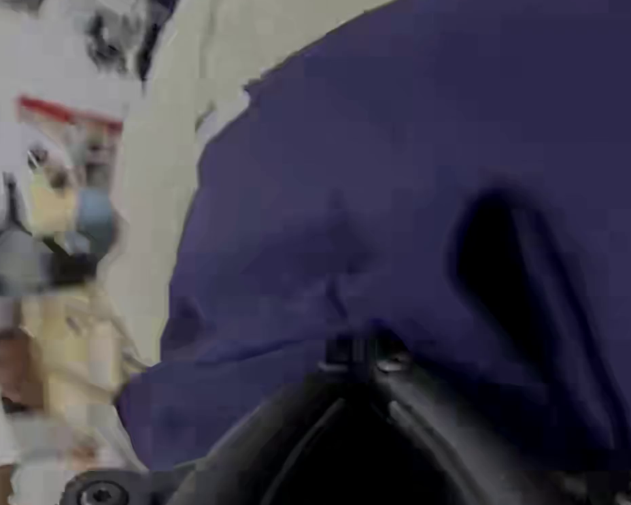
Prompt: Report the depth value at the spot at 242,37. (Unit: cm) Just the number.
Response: 35.7

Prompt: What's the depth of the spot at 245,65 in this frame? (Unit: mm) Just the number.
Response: 339

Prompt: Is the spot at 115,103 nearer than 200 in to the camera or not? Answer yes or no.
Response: Yes.

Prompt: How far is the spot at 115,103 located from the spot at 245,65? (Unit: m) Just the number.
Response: 4.316

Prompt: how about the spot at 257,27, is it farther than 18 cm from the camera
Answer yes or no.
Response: Yes.

